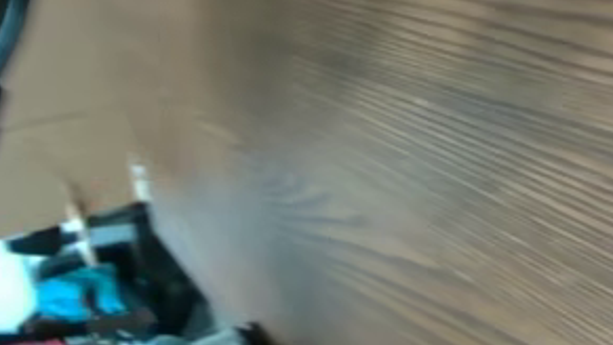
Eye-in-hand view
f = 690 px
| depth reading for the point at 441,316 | 13.5 in |
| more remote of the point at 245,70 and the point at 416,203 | The point at 245,70 |
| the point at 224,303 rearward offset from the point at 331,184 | 13.8 in |
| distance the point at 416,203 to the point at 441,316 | 2.3 in |
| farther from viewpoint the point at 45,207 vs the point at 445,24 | The point at 45,207 |
